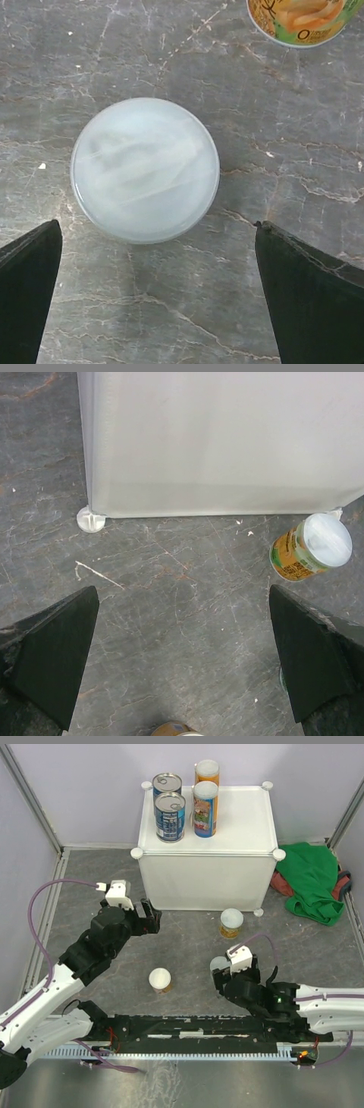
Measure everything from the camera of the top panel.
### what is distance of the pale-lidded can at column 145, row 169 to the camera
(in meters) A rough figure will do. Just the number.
0.16

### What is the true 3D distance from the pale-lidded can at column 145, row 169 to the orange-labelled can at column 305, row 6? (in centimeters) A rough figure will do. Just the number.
14

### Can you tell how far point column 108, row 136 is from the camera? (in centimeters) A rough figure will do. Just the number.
16

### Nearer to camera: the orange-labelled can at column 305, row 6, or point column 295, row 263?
point column 295, row 263

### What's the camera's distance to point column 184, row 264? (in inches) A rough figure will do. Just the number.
9

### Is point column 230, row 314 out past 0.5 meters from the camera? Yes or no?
no

